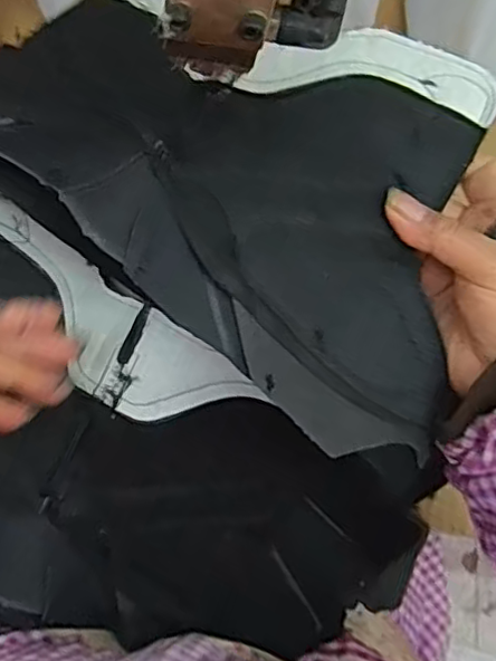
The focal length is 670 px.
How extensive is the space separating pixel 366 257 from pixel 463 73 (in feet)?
0.38

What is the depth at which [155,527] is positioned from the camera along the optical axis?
39.1 centimetres

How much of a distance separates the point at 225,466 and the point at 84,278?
0.13 metres

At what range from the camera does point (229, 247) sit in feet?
1.02

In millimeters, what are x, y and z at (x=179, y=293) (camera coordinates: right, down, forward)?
(-33, -19, 300)

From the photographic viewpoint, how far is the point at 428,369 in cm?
34.3

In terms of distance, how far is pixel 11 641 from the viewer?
1.171 feet

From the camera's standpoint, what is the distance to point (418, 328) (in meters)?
0.34

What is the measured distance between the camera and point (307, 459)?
40.1 cm

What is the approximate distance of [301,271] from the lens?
0.32 metres

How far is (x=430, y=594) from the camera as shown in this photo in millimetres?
641

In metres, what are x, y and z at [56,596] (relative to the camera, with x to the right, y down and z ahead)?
(-0.105, 0.138, 0.368)

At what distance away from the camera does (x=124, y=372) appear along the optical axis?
356 mm

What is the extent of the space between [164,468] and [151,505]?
0.02 meters

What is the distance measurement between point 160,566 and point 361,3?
0.44m

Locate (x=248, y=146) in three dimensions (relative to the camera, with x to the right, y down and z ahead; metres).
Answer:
(-0.001, -0.092, 0.320)
